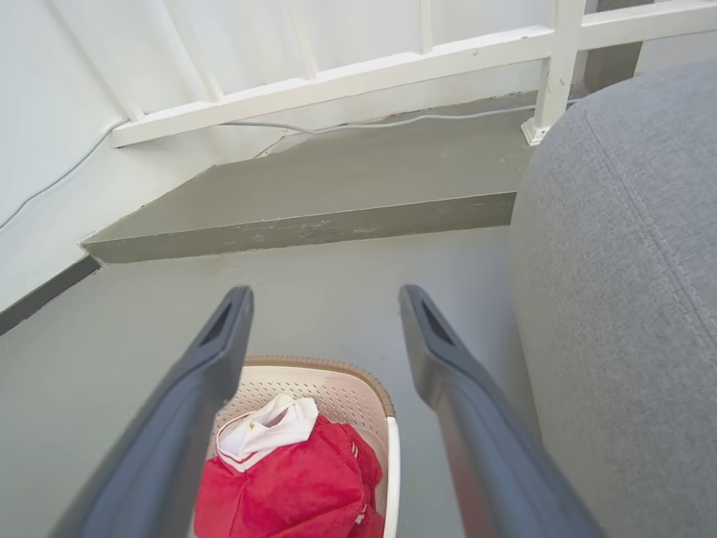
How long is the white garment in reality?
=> 12cm
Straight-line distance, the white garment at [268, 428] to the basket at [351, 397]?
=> 10cm
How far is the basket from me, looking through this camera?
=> 42cm
